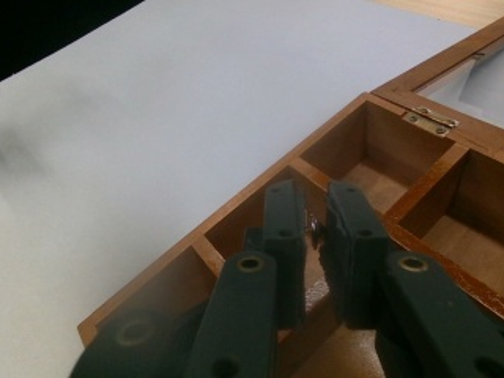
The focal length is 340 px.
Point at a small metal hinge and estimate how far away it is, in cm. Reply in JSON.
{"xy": [422, 117], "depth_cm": 18.4}
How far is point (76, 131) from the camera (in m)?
0.339
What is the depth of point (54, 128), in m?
0.353
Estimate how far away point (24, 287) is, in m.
0.238
